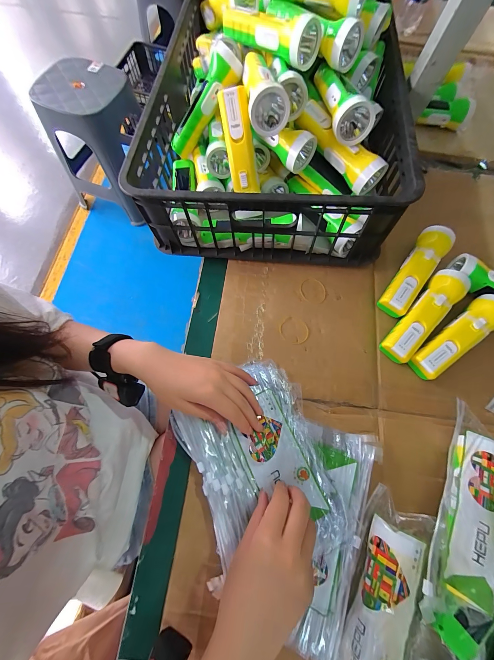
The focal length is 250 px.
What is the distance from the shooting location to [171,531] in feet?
1.065

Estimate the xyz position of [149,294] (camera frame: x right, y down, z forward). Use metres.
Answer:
(-0.475, -0.175, 1.239)

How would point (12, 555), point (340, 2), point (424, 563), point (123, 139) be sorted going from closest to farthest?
1. point (12, 555)
2. point (424, 563)
3. point (340, 2)
4. point (123, 139)

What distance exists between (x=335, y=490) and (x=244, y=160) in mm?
487

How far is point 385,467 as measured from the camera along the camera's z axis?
0.343 m

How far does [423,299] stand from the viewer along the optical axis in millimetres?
396

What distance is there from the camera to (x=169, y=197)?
13.04 inches

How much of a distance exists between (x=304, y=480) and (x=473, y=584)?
0.179 metres

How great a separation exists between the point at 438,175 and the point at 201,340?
59.4 centimetres

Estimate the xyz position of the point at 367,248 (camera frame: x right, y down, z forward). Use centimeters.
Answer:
(19.3, -12.9, 40.4)

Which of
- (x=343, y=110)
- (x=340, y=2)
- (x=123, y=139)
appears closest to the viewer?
(x=343, y=110)

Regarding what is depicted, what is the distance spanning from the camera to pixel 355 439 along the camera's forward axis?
1.148 ft

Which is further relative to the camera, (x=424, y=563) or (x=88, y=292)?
(x=88, y=292)

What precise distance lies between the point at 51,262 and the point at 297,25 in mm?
1385

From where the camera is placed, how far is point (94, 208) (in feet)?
4.565

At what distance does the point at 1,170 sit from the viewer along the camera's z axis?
1434mm

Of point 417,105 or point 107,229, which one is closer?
point 417,105

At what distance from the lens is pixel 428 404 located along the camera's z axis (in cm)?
37.6

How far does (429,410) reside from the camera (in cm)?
37.3

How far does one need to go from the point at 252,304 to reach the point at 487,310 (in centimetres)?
35.3

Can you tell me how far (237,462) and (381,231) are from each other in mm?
374

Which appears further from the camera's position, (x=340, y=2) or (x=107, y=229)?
(x=107, y=229)

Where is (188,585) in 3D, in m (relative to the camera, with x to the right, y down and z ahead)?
(-0.069, 0.303, 0.301)
